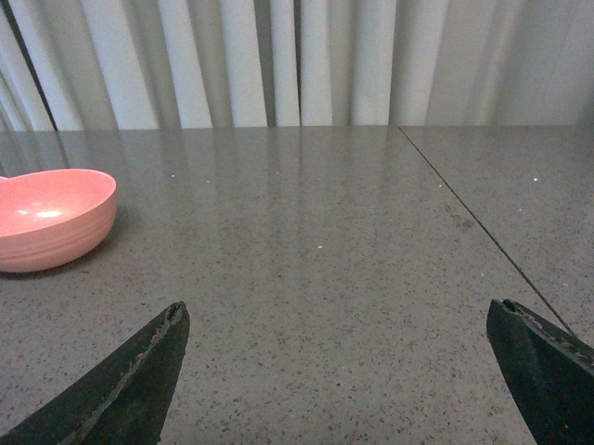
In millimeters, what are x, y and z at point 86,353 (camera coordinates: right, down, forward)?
(-137, 83, 238)

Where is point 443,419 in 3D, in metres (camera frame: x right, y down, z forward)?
(0.079, 0.105, 0.199)

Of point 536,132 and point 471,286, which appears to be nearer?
point 471,286

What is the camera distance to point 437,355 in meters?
0.236

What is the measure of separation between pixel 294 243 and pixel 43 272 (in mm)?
219

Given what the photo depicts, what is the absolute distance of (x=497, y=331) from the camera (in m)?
0.096

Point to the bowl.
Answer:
(51,218)

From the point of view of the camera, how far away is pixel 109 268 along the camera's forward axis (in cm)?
31.9

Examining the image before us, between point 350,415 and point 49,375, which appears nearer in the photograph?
point 350,415

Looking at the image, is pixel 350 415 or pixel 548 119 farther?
pixel 548 119

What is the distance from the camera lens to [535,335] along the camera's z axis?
8.2 cm

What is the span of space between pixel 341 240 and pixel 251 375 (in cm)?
17.0

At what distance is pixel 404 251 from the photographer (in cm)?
33.9

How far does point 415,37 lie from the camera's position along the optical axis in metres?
0.652

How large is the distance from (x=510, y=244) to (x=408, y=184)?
15.4 centimetres

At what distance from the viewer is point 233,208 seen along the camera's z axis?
16.54 inches

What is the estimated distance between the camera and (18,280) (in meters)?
0.303

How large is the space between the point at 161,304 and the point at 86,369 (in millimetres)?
66
